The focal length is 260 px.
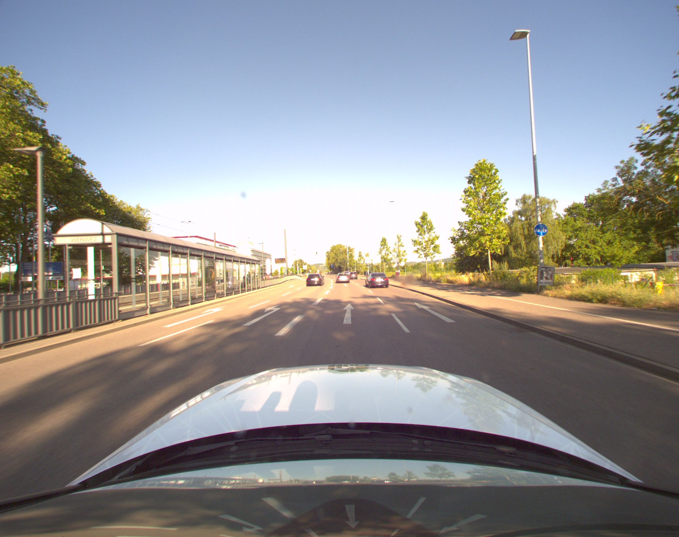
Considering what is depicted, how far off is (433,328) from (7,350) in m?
9.32

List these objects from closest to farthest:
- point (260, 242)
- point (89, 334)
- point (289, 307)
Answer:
point (89, 334) → point (289, 307) → point (260, 242)

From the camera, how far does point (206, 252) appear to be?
1440cm

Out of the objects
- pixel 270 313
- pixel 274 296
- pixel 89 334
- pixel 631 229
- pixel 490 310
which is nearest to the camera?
pixel 89 334

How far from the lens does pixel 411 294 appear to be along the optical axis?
16.2m

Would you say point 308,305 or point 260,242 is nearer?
point 308,305

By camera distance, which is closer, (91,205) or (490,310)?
(490,310)

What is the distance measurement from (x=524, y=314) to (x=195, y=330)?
9.45 m

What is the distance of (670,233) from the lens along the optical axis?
26680mm

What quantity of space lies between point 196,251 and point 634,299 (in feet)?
56.3

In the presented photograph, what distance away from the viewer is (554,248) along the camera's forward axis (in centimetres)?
4551

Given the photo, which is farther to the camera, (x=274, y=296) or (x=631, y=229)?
(x=631, y=229)

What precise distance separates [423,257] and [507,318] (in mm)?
24154

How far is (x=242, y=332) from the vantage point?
6885 millimetres

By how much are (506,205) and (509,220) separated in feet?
128

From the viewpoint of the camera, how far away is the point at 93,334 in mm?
6778

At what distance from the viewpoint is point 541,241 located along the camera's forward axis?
1801 inches

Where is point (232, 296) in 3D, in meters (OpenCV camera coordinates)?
(-6.71, 1.77, 16.25)

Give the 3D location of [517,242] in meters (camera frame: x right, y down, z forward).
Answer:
(33.93, -4.91, 47.95)

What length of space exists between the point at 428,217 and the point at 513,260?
29.0 metres

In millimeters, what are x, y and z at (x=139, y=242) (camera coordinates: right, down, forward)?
(-7255, -919, 9459)

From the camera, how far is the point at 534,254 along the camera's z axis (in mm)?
45671

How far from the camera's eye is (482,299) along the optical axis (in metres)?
11.0
